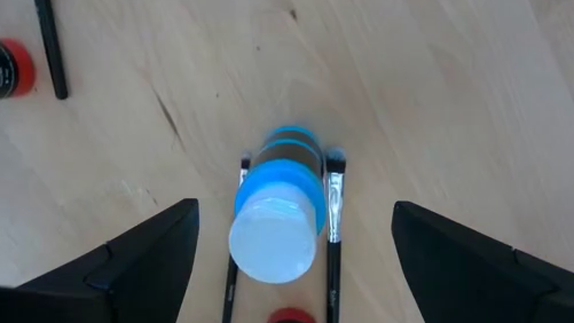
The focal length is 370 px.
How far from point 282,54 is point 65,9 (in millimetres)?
122

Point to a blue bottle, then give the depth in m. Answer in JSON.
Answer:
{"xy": [274, 233], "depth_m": 0.112}

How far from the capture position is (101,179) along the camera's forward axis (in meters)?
0.22

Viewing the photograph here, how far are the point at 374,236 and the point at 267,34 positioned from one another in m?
0.13

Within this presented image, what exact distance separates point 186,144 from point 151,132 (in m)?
0.02

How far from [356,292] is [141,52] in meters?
0.19

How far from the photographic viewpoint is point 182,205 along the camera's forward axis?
0.10 m

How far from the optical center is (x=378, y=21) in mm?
185

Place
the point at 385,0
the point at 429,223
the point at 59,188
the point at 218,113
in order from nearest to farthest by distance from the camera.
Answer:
1. the point at 429,223
2. the point at 385,0
3. the point at 218,113
4. the point at 59,188

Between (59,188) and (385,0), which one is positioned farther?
(59,188)

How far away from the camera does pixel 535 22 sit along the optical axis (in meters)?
0.18

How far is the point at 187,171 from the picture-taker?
0.704 feet

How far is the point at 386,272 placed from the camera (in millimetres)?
224

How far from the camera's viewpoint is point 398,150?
0.20m

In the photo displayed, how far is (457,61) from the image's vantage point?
0.19m

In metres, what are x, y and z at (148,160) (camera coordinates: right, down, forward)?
(-0.082, 0.000, 0.214)

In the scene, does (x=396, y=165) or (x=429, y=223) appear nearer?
(x=429, y=223)

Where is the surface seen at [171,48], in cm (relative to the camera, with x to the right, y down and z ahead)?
(-6.3, -6.1, 19.5)
